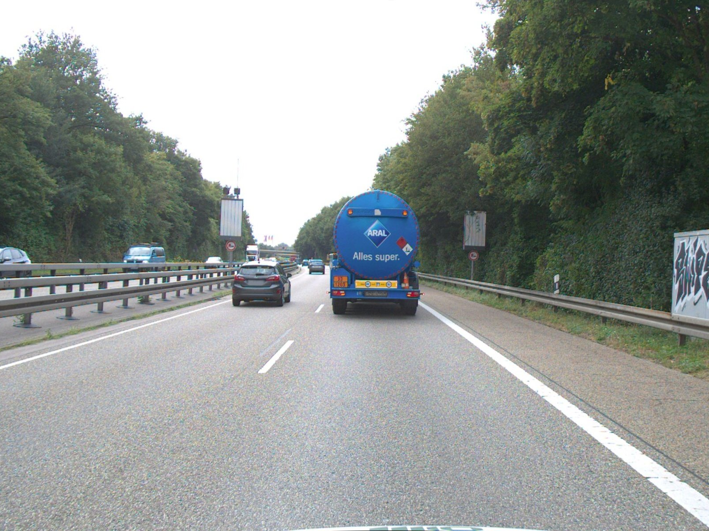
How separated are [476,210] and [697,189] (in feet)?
86.3

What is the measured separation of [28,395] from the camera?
813cm

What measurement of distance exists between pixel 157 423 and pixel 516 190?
25188 millimetres

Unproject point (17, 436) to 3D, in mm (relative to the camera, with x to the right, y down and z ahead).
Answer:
(-2895, 1401, 6319)

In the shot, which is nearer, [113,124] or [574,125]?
[574,125]

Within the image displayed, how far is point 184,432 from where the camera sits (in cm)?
646

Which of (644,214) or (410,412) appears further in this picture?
(644,214)

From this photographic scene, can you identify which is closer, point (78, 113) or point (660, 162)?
point (660, 162)

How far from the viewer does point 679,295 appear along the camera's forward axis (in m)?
16.3

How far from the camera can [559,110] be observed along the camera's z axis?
20837 millimetres

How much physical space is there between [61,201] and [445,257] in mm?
30157

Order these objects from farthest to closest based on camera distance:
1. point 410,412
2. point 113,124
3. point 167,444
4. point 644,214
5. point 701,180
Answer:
point 113,124, point 644,214, point 701,180, point 410,412, point 167,444

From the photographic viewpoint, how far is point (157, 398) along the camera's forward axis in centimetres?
804

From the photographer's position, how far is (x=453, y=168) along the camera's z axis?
38.3 meters

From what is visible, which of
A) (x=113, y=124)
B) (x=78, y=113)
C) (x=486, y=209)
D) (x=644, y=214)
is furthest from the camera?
(x=78, y=113)

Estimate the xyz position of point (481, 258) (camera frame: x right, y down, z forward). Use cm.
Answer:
(802, -41, 4478)

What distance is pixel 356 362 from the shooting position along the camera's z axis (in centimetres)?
1099

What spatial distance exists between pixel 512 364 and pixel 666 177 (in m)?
9.54

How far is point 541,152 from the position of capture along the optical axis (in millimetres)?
22203

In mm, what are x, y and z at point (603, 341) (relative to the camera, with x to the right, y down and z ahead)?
(4943, 1449, 14010)

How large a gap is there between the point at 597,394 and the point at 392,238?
1087 centimetres

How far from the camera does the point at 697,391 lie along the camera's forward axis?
8.64m

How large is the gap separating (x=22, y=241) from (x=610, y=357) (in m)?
48.7
